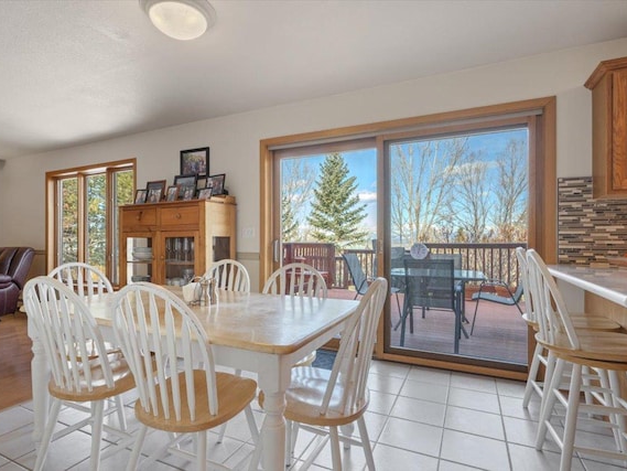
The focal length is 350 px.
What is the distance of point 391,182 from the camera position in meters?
3.09

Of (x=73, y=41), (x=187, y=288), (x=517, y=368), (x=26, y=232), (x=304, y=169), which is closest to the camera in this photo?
(x=187, y=288)

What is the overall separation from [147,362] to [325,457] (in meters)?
1.08

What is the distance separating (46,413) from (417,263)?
2671 mm

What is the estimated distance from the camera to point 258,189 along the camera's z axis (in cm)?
350

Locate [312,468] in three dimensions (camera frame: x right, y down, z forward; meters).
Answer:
(-0.01, 1.11, 1.66)

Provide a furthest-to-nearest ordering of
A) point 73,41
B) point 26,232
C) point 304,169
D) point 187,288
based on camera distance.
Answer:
point 26,232
point 304,169
point 73,41
point 187,288

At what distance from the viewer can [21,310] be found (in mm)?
4936

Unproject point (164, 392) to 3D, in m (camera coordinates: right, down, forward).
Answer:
(-0.51, 0.54, 1.18)

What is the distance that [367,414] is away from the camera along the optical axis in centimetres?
214

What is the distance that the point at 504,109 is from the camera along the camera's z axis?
260 centimetres

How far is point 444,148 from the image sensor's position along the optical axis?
2926 mm

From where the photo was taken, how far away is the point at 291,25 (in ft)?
6.93

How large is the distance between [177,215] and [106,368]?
7.12 feet

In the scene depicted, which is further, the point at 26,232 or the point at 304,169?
the point at 26,232

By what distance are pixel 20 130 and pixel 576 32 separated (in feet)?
17.8

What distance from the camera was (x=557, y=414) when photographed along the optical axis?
2.06 metres

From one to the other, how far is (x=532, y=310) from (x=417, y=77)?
6.33 feet

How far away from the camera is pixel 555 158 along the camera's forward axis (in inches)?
98.1

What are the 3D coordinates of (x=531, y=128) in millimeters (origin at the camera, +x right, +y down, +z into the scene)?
(1605, -788, 2618)

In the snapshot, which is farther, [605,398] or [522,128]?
[522,128]

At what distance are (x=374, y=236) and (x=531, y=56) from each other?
5.73ft

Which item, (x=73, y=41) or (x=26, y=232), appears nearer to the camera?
(x=73, y=41)
